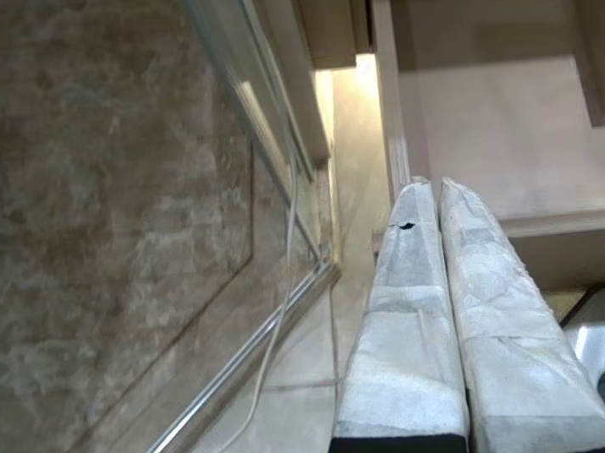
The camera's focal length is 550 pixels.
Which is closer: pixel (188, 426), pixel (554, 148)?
Checking pixel (188, 426) against pixel (554, 148), the one with less depth is pixel (554, 148).

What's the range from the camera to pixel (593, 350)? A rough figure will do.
The camera is separated from pixel (593, 350) by 53 centimetres.

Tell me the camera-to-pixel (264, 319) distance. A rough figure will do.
From where the picture was taken, pixel (264, 319) is about 82 centimetres away.

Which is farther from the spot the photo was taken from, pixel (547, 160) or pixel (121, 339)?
Of pixel (547, 160) and pixel (121, 339), the one farther from the camera is pixel (121, 339).

